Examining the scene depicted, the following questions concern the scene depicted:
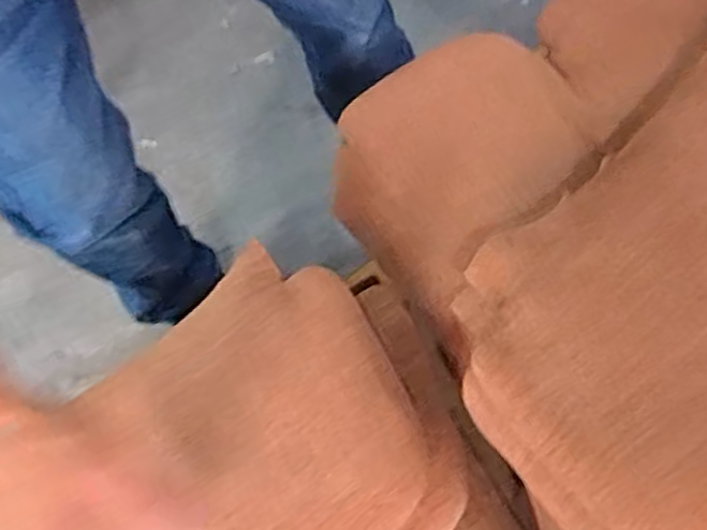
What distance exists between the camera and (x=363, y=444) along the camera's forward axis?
0.492m

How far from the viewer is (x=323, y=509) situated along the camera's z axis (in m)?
0.493

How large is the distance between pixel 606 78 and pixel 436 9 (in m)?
0.654

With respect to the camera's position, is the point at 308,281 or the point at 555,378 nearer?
the point at 555,378

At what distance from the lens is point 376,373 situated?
496 millimetres

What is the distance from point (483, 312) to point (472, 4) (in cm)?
79.5

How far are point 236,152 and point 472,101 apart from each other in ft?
2.164

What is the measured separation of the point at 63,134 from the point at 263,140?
617 mm

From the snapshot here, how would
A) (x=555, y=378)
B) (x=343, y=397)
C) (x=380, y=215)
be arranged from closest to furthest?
(x=555, y=378), (x=343, y=397), (x=380, y=215)

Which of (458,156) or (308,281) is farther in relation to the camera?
(458,156)

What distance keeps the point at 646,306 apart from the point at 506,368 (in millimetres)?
96

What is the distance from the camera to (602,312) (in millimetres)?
415

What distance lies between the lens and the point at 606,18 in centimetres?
59.3

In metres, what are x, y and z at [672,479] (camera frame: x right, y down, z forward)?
(0.178, 0.119, 0.368)

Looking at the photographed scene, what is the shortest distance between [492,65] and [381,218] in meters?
0.188

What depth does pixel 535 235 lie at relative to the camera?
0.463 m

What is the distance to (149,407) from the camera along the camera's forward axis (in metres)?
0.540

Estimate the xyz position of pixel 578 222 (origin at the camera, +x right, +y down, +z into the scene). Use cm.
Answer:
(15.8, -2.9, 45.4)

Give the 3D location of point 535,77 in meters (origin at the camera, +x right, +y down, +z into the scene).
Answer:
(0.172, -0.177, 0.604)

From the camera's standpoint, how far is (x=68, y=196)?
61.4cm

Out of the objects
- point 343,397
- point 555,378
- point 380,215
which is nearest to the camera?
point 555,378

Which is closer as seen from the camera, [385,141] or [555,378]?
[555,378]

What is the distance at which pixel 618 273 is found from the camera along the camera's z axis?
423 mm
